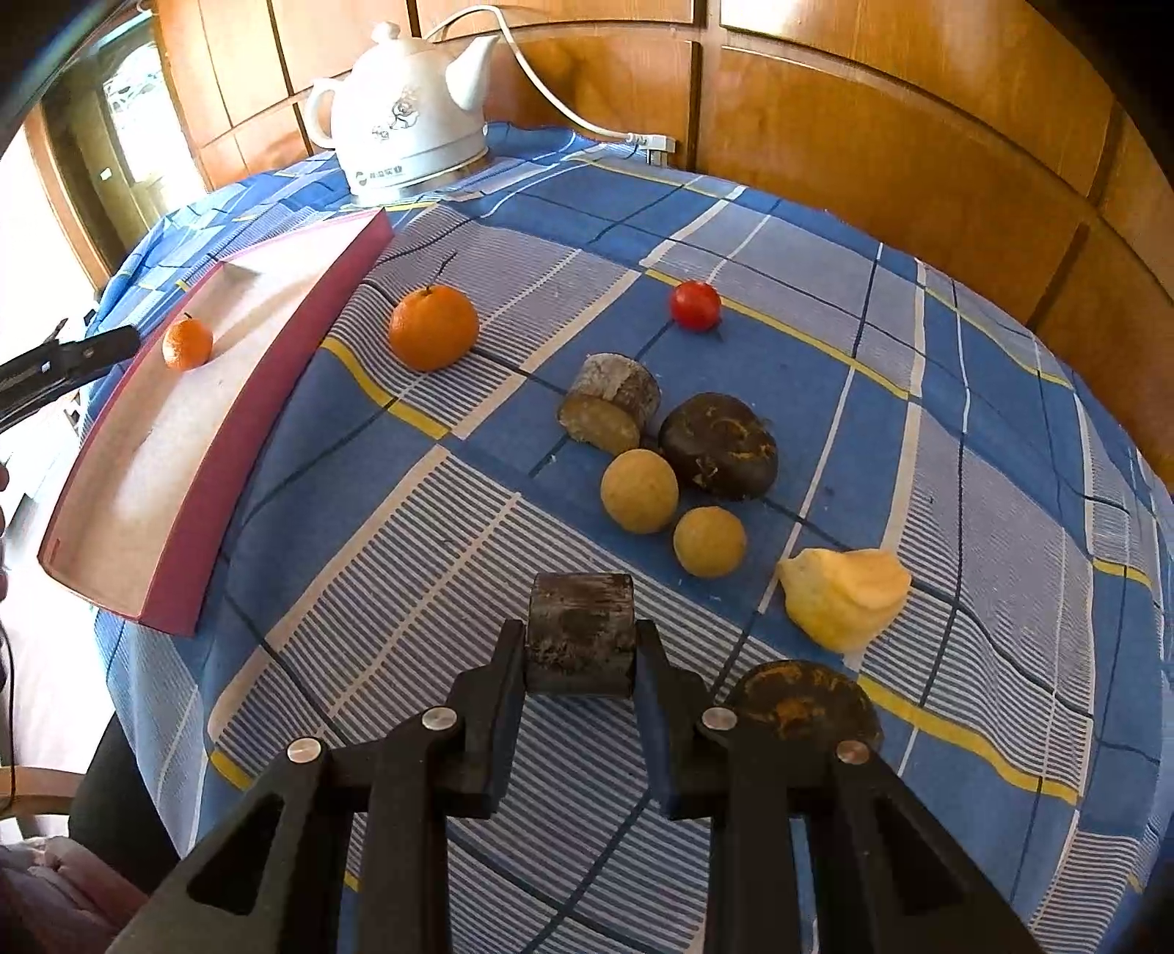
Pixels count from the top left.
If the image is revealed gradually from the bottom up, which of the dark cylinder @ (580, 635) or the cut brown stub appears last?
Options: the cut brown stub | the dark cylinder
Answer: the cut brown stub
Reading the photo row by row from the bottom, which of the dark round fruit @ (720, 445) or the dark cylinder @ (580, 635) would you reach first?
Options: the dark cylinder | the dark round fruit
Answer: the dark cylinder
